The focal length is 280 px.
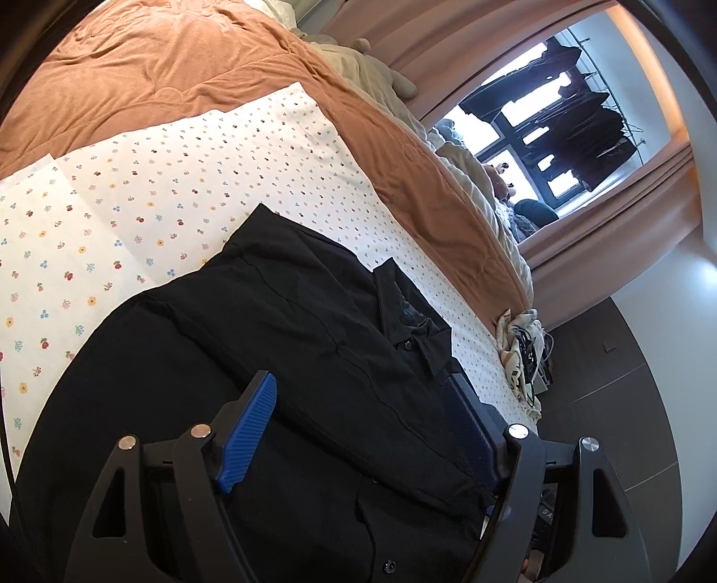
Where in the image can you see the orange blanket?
(148, 76)

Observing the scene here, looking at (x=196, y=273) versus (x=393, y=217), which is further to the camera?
(x=393, y=217)

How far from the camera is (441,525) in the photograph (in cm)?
23.5

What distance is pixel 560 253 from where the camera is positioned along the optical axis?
4.107 ft

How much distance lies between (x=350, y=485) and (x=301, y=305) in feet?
0.55

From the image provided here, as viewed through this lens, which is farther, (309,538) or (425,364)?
(425,364)

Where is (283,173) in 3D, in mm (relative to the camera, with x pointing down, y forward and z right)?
(-198, 375, -110)

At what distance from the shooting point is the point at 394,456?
0.24 m

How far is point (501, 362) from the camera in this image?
2.209ft

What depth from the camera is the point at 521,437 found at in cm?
6.5

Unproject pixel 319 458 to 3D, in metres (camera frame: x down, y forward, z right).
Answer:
(0.125, 0.197, -0.030)

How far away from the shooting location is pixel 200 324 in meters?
0.17

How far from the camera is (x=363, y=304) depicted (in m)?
0.33

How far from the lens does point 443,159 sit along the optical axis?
2.106 feet

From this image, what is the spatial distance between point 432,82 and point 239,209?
123.1 centimetres

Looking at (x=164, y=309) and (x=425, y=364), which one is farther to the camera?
(x=425, y=364)

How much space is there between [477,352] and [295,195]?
500 millimetres

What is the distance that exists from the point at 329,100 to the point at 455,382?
1.964ft
